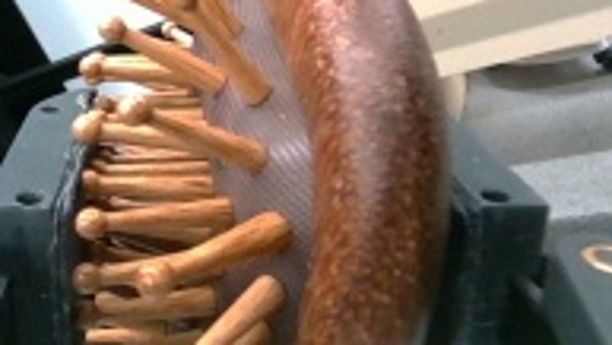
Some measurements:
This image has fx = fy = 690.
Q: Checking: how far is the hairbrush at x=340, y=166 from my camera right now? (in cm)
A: around 7.4 cm
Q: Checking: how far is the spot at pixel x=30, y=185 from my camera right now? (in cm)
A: around 8.3 cm
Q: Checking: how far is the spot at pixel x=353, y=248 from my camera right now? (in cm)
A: around 7.2 cm
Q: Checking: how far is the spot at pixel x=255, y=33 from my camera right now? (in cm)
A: around 10.0 cm
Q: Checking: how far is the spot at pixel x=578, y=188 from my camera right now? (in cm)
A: around 151.5 cm
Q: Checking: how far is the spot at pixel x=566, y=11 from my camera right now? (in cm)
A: around 131.6 cm
